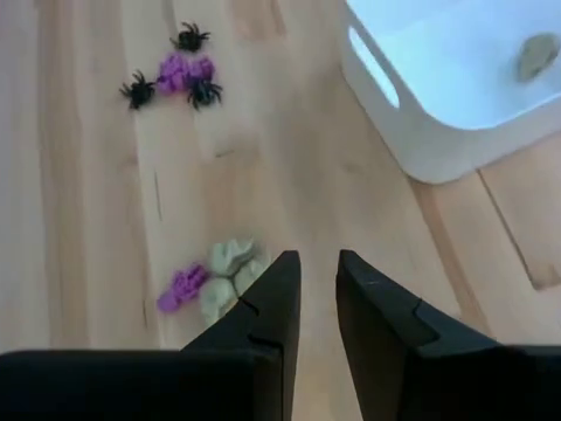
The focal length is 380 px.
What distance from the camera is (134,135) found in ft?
0.94

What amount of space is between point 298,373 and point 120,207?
0.16 metres

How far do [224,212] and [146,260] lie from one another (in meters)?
0.06

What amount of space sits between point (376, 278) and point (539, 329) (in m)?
0.18

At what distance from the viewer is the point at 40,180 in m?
0.28

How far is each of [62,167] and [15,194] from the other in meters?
0.04

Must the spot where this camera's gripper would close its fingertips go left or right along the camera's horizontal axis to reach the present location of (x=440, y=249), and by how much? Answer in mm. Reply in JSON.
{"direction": "right", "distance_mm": 83}

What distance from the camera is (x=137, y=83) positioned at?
0.30 meters

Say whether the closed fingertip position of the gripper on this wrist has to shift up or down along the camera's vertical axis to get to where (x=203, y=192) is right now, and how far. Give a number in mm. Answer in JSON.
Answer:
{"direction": "up", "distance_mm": 31}

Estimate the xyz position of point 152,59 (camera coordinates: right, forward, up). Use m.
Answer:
(-0.104, 0.310, 0.123)

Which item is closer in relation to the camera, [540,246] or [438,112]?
[540,246]

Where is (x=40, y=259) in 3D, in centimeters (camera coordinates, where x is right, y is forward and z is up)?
(-16.3, 26.0, -3.3)

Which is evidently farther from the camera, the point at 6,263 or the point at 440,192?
the point at 6,263

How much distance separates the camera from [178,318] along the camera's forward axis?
0.768 feet

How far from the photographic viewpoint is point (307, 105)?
275 millimetres

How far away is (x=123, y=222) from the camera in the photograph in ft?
0.86

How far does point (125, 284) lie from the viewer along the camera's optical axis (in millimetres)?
246

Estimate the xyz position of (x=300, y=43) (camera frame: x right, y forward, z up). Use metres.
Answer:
(0.016, 0.296, 0.130)

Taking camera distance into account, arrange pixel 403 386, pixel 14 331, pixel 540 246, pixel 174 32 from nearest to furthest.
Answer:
pixel 403 386
pixel 540 246
pixel 14 331
pixel 174 32

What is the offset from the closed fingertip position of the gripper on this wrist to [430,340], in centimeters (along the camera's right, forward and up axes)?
(1.1, -4.9, -0.2)

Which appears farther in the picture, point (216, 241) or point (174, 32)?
point (174, 32)

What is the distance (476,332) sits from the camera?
6.4 centimetres

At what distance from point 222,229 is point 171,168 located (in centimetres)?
6.1

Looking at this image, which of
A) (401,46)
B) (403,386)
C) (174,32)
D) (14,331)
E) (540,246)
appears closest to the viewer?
(403,386)

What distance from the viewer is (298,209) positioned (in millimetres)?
248

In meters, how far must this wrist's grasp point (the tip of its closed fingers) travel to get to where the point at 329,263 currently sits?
0.13

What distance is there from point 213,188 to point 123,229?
2.63 inches
